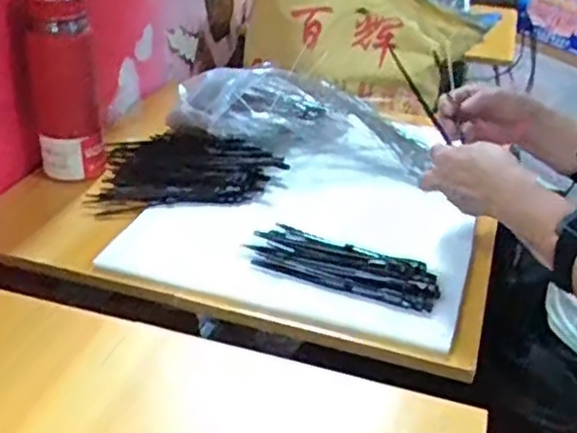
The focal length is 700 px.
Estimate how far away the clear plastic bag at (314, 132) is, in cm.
101.5
